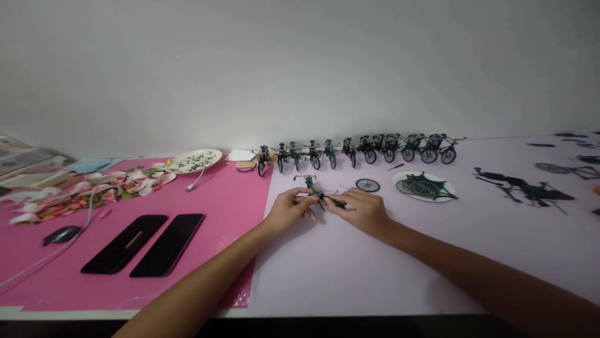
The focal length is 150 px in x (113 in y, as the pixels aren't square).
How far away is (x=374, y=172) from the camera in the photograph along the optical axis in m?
0.501

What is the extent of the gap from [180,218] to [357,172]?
0.678 meters

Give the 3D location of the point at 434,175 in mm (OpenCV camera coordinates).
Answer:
(424, 25, 462)

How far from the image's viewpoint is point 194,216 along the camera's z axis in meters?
0.548

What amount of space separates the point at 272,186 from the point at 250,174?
123 millimetres

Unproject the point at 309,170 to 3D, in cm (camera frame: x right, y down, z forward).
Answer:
(3.8, 0.5, 52.9)

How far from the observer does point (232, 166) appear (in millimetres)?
592

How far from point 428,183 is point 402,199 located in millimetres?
105

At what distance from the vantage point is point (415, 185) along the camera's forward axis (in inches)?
16.21

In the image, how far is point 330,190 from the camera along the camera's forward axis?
0.440 metres

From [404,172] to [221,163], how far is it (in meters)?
0.687

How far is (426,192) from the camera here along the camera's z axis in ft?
1.302

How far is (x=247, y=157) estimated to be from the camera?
2.041 feet

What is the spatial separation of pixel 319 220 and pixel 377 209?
15.4cm

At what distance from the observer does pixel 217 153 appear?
0.638 metres

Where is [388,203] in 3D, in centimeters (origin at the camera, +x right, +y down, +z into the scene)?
(23.2, 11.7, 38.4)

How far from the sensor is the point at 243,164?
592 mm

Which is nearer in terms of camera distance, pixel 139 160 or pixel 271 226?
pixel 271 226

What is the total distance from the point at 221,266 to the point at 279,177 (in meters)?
0.326
